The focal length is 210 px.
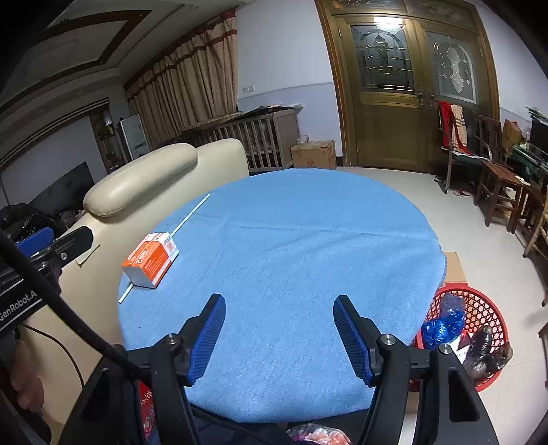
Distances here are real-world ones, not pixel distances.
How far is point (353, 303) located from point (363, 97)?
2.601 meters

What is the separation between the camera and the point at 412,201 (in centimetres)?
169.1

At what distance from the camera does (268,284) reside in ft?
1.374

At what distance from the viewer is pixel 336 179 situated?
784mm

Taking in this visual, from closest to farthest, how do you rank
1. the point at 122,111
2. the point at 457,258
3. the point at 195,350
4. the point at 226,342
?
1. the point at 195,350
2. the point at 226,342
3. the point at 457,258
4. the point at 122,111

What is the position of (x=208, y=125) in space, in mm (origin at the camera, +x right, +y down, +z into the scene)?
(-800, -1347, 2091)

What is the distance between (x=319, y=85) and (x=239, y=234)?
2.439m

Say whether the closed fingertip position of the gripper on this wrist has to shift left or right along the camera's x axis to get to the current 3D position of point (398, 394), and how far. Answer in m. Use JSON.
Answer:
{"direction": "right", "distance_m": 0.042}

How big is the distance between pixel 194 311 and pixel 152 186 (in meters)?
0.443

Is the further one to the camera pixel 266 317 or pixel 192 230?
pixel 192 230

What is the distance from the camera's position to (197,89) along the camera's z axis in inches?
95.35

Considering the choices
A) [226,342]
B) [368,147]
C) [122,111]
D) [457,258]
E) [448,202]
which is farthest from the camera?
[122,111]

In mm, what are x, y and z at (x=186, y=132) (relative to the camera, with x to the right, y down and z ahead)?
(-1133, -1347, 2195)

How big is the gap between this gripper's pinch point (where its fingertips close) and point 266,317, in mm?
251

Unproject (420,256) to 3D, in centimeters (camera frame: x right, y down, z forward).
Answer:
(31.9, 3.4, 38.9)

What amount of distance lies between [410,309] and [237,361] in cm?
30.7

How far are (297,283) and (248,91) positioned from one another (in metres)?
2.912

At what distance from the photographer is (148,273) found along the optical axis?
0.428m

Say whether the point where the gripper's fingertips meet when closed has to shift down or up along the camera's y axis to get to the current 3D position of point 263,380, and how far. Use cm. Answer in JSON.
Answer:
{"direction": "down", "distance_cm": 17.2}

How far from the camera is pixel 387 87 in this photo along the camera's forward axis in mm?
1734

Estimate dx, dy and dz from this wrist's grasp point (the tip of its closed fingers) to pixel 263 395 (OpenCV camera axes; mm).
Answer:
(-21, 187, 116)

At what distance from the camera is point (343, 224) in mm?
537

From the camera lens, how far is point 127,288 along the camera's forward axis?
0.468 metres

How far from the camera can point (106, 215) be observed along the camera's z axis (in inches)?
18.26

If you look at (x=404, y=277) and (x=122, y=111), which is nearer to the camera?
(x=404, y=277)

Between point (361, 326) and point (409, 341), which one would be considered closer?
point (361, 326)

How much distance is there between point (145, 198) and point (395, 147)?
2.716 metres
